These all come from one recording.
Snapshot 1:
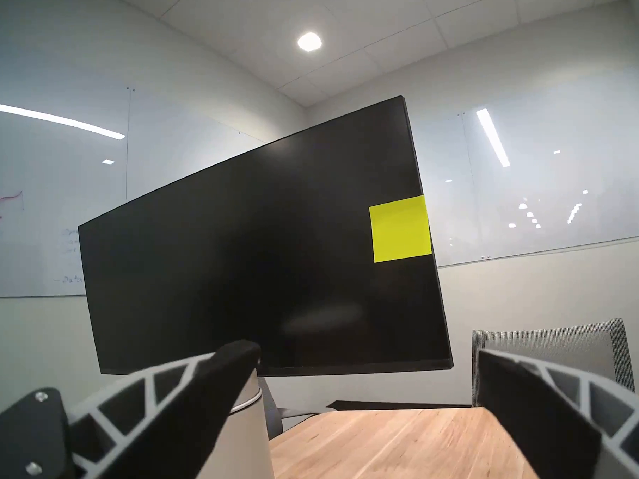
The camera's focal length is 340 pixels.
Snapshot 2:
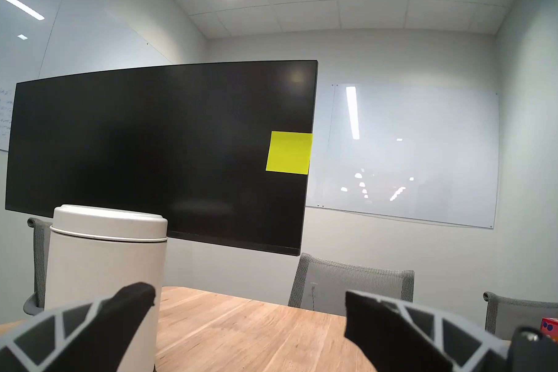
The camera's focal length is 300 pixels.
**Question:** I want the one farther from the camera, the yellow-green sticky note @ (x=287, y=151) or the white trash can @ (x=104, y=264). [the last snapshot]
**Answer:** The yellow-green sticky note

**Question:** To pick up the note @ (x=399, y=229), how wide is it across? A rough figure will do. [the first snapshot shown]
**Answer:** Roughly 8 cm

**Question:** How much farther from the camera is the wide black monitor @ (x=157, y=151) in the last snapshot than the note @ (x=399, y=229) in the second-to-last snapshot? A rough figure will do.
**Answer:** 17 cm

